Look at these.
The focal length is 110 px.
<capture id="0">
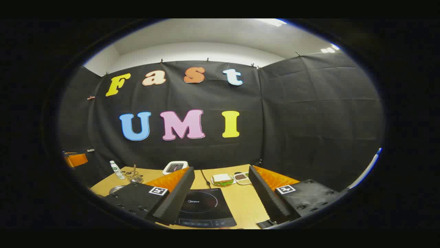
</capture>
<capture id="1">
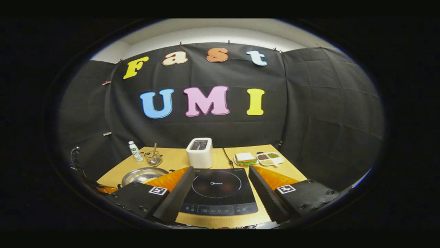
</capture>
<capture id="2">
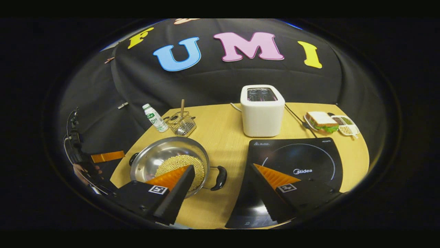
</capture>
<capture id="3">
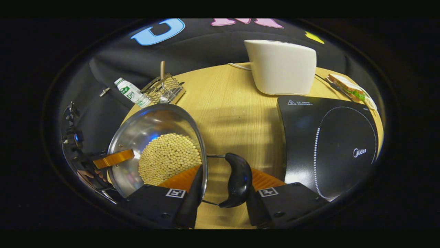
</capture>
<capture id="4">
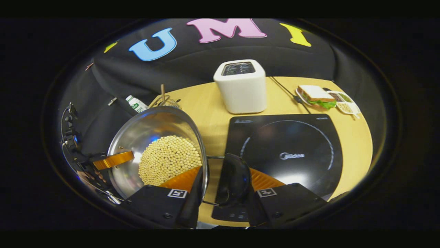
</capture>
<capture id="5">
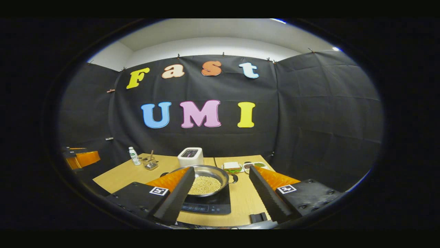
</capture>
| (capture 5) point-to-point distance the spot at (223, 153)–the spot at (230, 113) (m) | 0.42 |
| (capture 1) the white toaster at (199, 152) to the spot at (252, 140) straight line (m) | 0.57 |
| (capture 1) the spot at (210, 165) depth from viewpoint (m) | 0.55 |
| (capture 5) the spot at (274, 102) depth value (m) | 0.90 |
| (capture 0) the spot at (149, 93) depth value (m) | 0.79 |
